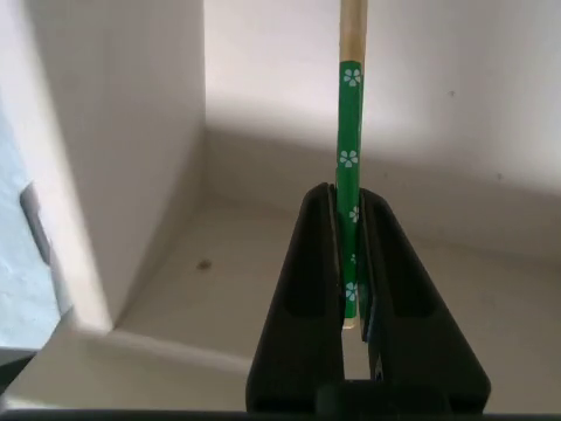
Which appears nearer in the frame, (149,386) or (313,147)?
(149,386)

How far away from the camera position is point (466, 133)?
0.260m

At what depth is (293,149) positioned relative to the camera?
0.282 meters

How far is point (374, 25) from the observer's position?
0.231 m

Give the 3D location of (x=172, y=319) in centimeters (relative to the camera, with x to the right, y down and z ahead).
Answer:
(-5.8, 5.9, 21.3)

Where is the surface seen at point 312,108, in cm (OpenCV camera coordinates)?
(2.3, -7.1, 26.5)

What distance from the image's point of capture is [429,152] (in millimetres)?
270

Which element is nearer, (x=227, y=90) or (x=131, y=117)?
(x=131, y=117)

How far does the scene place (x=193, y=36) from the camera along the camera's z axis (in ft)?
0.744

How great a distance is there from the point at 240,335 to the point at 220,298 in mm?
27

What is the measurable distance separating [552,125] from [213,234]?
245 millimetres

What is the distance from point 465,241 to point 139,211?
237 millimetres

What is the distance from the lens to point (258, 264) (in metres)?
0.252

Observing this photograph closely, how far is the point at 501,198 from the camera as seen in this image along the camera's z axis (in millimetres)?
274

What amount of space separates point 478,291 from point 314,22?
0.206m

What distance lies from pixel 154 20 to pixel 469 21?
18.1 centimetres

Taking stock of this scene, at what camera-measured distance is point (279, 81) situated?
0.848 feet

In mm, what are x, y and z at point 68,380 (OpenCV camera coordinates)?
(-99, 80, 189)

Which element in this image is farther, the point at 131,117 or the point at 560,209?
the point at 560,209

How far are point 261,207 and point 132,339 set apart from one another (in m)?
0.134

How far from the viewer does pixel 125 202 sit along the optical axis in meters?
0.187
